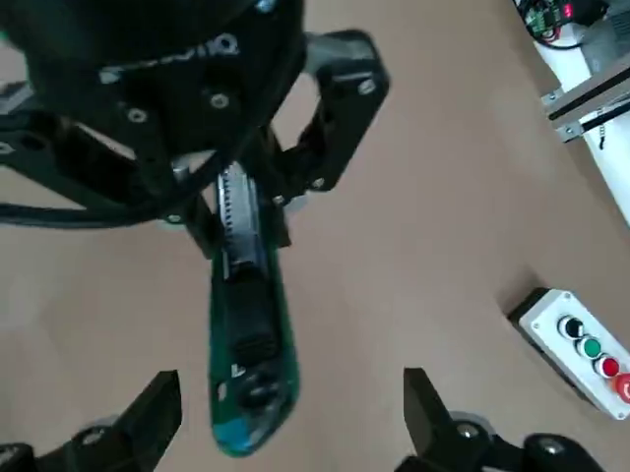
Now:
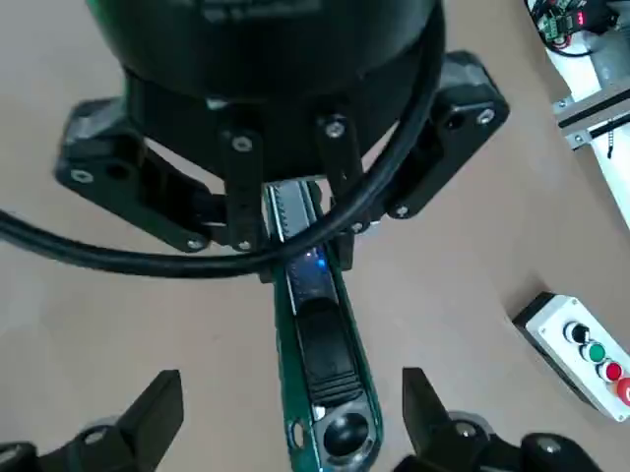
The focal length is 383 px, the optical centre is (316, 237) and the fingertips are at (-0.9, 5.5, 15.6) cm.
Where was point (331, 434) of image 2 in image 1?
[246, 389]
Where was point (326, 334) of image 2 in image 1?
[250, 301]
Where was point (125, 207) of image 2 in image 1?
[50, 178]
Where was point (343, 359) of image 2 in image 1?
[261, 323]
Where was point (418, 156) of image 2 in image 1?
[325, 129]
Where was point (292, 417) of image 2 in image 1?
[217, 377]
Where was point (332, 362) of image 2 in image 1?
[251, 325]
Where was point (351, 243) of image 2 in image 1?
[281, 217]
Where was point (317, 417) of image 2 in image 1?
[235, 374]
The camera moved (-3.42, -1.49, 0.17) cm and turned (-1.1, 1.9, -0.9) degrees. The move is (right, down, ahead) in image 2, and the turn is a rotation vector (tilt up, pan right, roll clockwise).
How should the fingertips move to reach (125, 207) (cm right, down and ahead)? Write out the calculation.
In image 1: (50, 178)
Lens distortion: small
Corrected for the turn = (50, 178) rotated by (1.1, -1.9, 0.9) degrees = (31, 165)
Shift in x = 31 - 125 = -94 px
Pixels from centre = 31 - 316 = -285 px
Depth = (focal length * move right - pixels from centre * move ahead) / shift = (383 * (-3.42) - (-285) * 0.17) / (-94) = (-1309.86 - (-48.45)) / (-94) = -1261.41 / (-94) = 13.4 cm
Right of the camera = (x - centre x) * depth / focal length = (125 - 316) * 13.4 / 383 = -6.7 cm
Down from the camera = (y - centre y) * depth / focal length = (207 - 237) * 13.4 / 383 = -1.0 cm
From the fingertips = (right, down, depth) - fingertips = (-6.7, -1.0, 13.4) - (-0.9, 5.5, 15.6) = (-5.8, -6.5, -2.2) cm
Between the fingers? no
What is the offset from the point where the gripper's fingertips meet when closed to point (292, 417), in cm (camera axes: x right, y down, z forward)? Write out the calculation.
In image 1: (217, 377)
Lens distortion: small
Corrected for the turn = (217, 377) rotated by (1.1, -1.9, 0.9) degrees = (202, 368)
Shift in x = 202 - 292 = -90 px
Pixels from centre = 202 - 316 = -114 px
Depth = (focal length * move right - pixels from centre * move ahead) / shift = (383 * (-3.42) - (-114) * 0.17) / (-90) = (-1309.86 - (-19.38)) / (-90) = -1290.48 / (-90) = 14.3 cm
Right of the camera = (x - centre x) * depth / focal length = (292 - 316) * 14.3 / 383 = -0.9 cm
Down from the camera = (y - centre y) * depth / focal length = (417 - 237) * 14.3 / 383 = 6.7 cm
From the fingertips = (right, down, depth) - fingertips = (-0.9, 6.7, 14.3) - (-0.9, 5.5, 15.6) = (0.0, 1.2, -1.3) cm
Between the fingers? maybe
